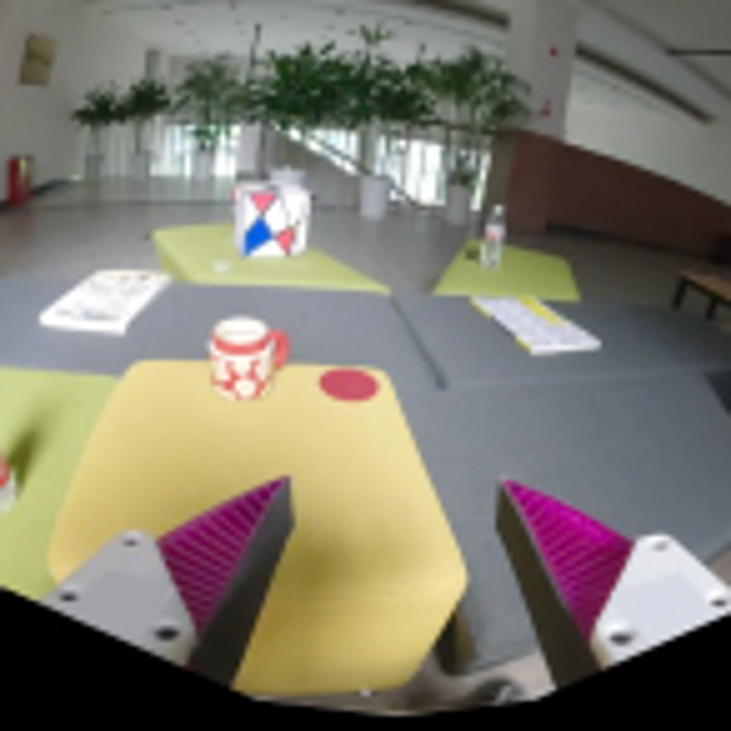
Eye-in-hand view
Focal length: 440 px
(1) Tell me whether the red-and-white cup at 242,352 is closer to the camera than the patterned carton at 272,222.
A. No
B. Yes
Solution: B
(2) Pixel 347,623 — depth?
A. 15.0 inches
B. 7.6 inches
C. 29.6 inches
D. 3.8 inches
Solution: A
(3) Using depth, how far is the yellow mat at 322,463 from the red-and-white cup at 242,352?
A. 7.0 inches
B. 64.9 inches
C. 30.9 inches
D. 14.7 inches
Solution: A
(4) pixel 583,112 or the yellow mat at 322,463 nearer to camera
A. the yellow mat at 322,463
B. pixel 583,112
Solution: A
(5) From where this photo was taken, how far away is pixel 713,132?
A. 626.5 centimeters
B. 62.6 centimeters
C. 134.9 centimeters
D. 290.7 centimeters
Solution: A
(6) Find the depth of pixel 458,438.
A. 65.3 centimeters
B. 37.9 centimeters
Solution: A
